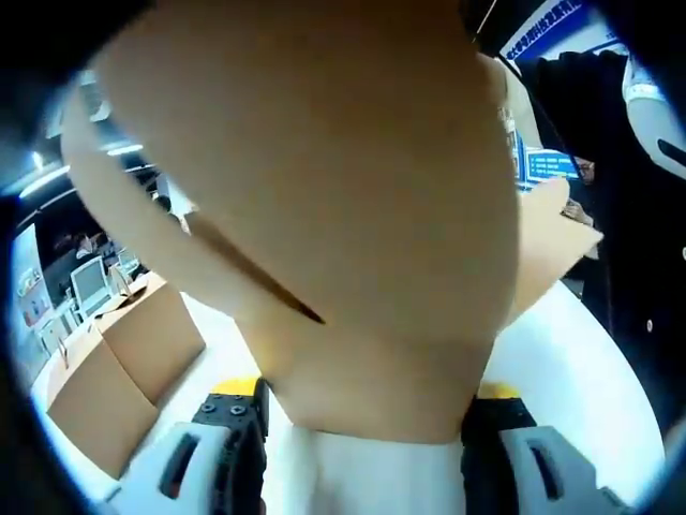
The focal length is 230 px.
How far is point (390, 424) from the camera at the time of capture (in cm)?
8.6

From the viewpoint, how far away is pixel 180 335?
16.3 cm

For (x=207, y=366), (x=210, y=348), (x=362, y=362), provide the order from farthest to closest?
(x=210, y=348) > (x=207, y=366) > (x=362, y=362)

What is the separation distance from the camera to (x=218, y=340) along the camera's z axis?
203mm

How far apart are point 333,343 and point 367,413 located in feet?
0.143

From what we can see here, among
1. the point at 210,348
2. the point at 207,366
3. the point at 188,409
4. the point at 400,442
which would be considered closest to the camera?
the point at 400,442

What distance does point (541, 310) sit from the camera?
0.169 metres

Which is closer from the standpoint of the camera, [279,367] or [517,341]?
[279,367]

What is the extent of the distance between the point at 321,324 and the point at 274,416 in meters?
0.106

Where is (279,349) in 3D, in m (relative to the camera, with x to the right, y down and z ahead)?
(-0.030, 0.027, 0.077)

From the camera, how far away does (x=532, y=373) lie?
11.4 cm

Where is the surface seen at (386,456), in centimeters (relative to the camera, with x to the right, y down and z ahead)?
(1.4, 9.6, 9.2)

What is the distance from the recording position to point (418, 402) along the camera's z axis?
7.4 centimetres

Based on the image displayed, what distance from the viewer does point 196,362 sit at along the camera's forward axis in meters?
0.172

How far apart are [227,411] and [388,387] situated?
0.063 m

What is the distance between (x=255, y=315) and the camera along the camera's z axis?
2.71 inches

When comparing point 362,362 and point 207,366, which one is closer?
point 362,362

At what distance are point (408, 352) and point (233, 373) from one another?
16.7 centimetres

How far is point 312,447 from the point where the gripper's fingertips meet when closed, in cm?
5.9

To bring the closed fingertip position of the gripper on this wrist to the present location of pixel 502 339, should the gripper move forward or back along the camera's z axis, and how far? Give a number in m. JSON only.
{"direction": "forward", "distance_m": 0.028}

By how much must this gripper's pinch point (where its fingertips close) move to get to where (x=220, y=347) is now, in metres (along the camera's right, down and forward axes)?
(-0.141, 0.023, 0.069)

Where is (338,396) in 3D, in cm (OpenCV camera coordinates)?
(-0.9, 4.9, 8.3)

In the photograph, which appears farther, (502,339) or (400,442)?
(502,339)

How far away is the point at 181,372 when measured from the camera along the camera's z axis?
0.509ft

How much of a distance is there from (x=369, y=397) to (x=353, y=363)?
21 mm

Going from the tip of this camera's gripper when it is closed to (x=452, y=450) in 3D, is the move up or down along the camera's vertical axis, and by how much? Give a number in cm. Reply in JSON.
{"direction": "down", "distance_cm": 4.3}

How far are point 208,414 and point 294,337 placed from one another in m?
0.050
